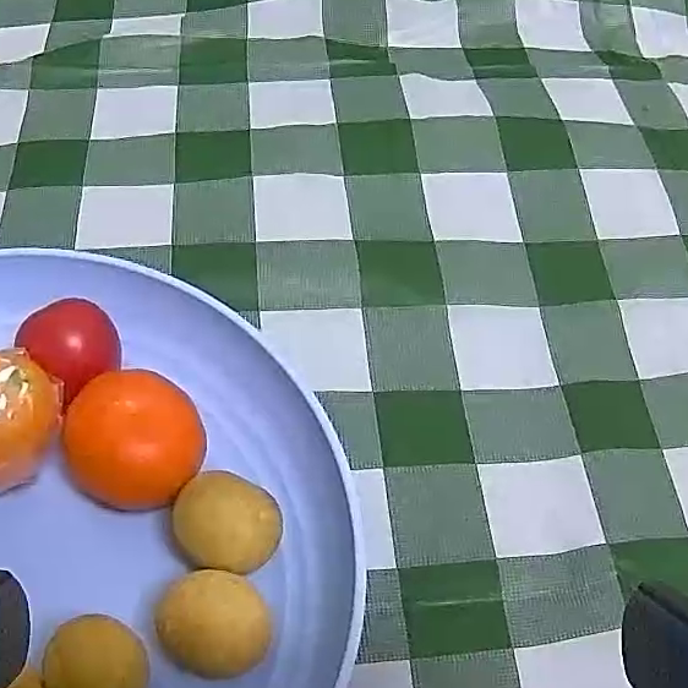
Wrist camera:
Turning the photo upside down by flipping it top to bottom, on which side would the small yellow fruit located at 214,622 appear, right or left?
left
Hit the small yellow fruit located at 214,622 sideways toward the farthest side edge of the frame. Which way is that, right or left?
right
